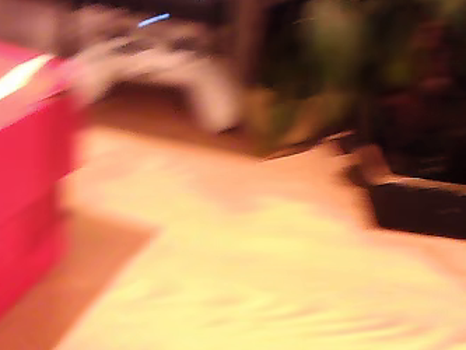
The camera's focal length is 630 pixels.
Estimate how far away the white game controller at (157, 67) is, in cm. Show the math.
Real size ≈ 13.4 cm
Endpoints: (82, 51), (235, 85)
Size in pixels = sqrt((235 - 82)^2 + (85 - 51)^2) = 157 px
Distance from the camera = focal length * real size / size in pixels = 630 * 13.4 / 157 = 53.8 cm
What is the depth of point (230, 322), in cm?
34.9
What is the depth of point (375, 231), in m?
0.45
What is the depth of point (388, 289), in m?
0.39
